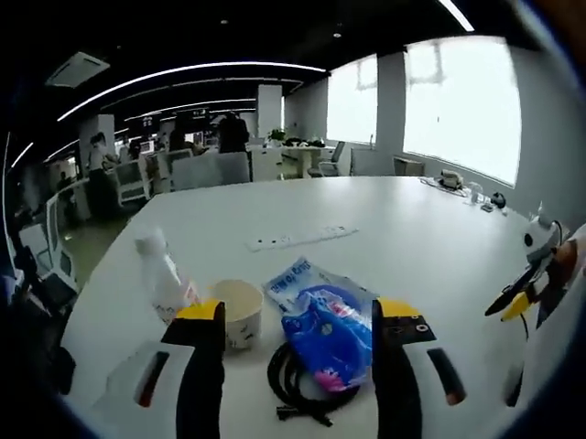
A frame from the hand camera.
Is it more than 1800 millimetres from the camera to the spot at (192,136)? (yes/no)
Yes
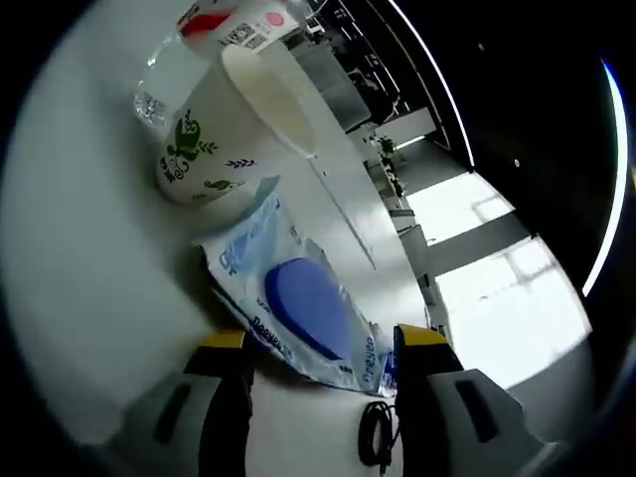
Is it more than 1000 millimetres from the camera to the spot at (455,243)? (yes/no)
Yes
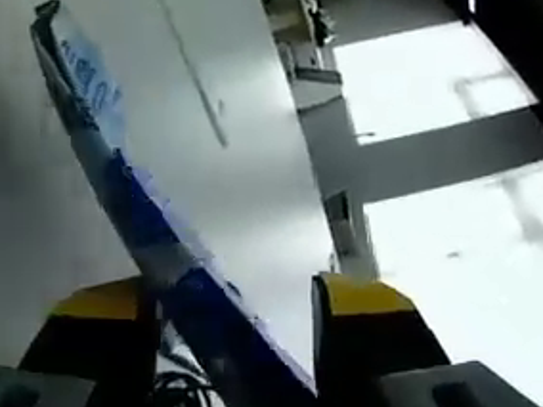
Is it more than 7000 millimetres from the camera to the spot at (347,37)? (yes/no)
No
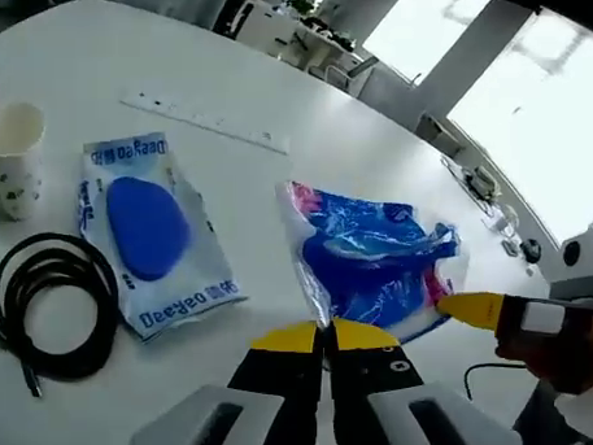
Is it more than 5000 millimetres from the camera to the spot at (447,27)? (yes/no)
No
